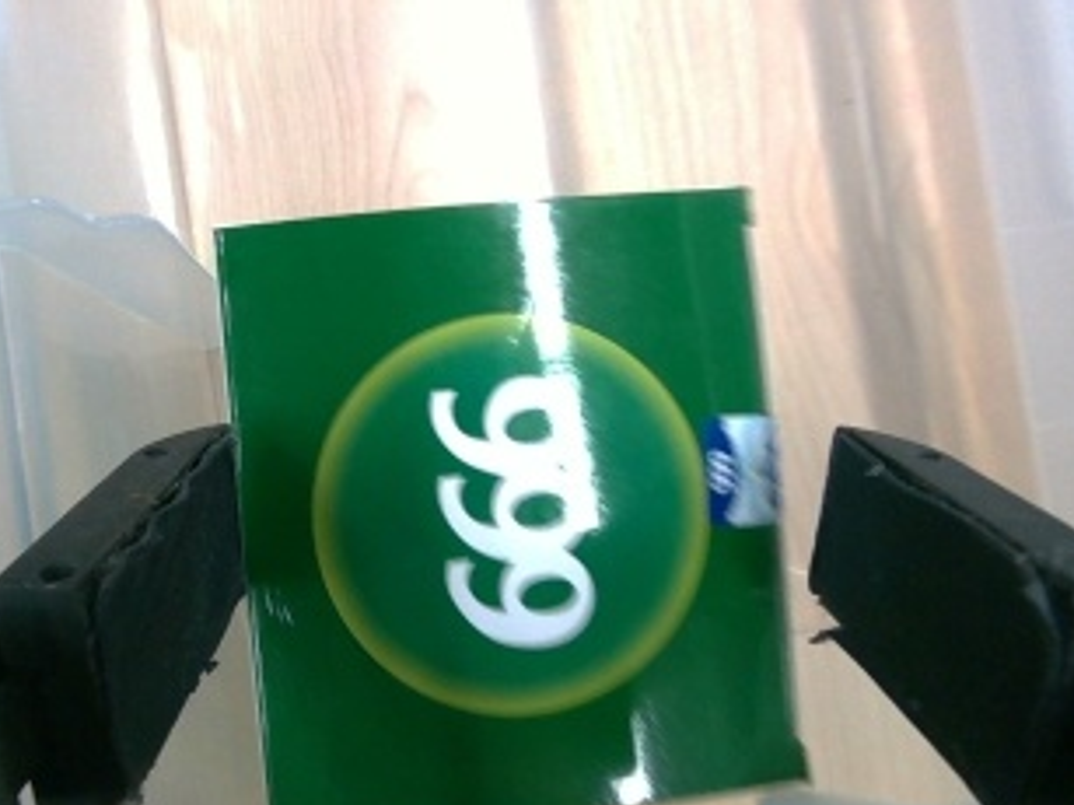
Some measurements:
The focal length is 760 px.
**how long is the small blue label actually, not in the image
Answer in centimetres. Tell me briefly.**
around 1.6 cm

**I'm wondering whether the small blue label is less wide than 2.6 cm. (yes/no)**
yes

